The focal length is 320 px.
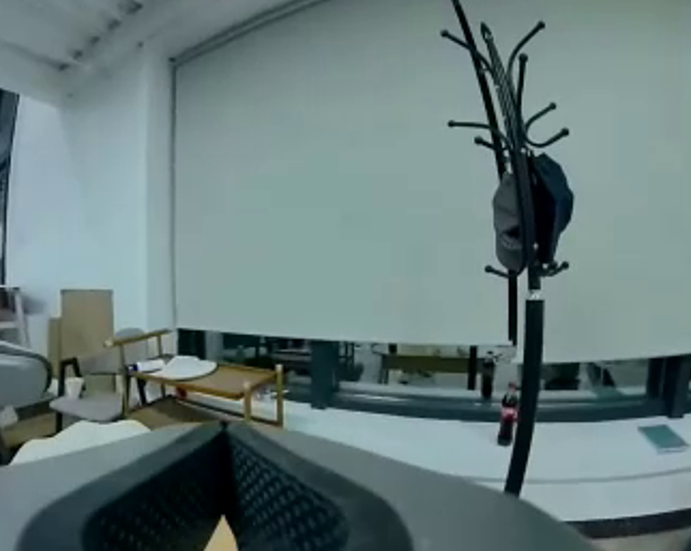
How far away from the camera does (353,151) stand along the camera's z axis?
1.45 m

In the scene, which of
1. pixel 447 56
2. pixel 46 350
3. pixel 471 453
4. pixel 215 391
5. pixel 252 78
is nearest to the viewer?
pixel 215 391

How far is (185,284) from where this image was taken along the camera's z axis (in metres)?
1.69

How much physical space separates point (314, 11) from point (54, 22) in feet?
5.76

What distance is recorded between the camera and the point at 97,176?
1.63 metres

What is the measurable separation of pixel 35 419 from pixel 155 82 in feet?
7.61

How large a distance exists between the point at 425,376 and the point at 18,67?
12.437 ft

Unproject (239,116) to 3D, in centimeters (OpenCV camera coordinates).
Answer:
(-53.3, -87.4, 158.5)

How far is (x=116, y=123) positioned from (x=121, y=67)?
17.71 inches

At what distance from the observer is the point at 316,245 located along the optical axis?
149.7 centimetres

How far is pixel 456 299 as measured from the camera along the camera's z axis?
1.36m

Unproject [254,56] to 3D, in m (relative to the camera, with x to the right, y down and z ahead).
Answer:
(-0.432, -1.231, 1.553)

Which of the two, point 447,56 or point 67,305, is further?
point 67,305

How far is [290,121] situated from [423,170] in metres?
0.68

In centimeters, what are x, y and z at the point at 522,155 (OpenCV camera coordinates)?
(46.8, -29.3, 81.9)

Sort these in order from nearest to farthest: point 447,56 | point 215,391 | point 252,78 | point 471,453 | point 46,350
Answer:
point 215,391 < point 471,453 < point 447,56 < point 252,78 < point 46,350

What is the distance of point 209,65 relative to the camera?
1631 mm

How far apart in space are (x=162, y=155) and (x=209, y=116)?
0.37 meters

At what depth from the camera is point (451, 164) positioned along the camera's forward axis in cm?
134.7

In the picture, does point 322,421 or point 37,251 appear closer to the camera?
point 322,421

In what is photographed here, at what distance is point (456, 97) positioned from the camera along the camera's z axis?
132.9 cm

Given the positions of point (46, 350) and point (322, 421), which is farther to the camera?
point (46, 350)

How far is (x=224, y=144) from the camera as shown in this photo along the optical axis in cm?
161.0
